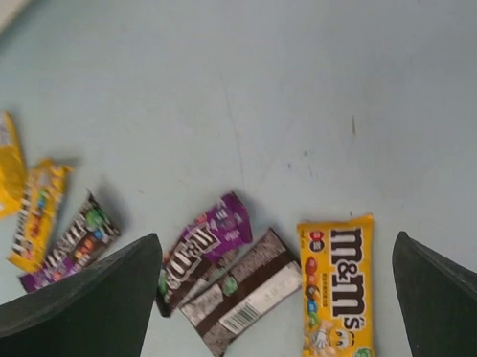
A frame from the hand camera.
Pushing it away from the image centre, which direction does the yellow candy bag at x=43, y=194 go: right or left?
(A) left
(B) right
A
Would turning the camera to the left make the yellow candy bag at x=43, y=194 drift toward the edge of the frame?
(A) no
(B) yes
A
